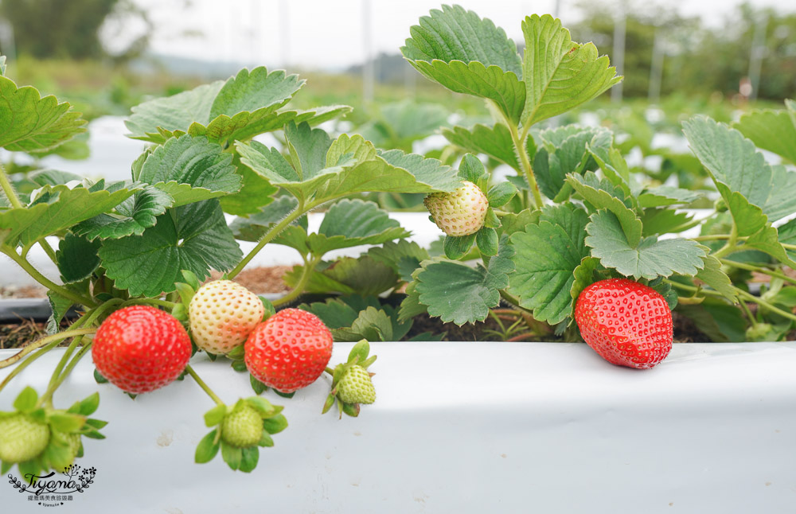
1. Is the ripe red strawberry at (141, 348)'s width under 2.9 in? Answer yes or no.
yes
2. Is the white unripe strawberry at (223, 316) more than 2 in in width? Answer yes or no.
no
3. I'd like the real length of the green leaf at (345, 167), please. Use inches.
3.1 in
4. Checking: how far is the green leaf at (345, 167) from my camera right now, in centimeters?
26.3 cm
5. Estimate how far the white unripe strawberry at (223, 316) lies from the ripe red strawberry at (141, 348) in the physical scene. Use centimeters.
2.9 cm
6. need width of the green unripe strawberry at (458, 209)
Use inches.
0.9 in
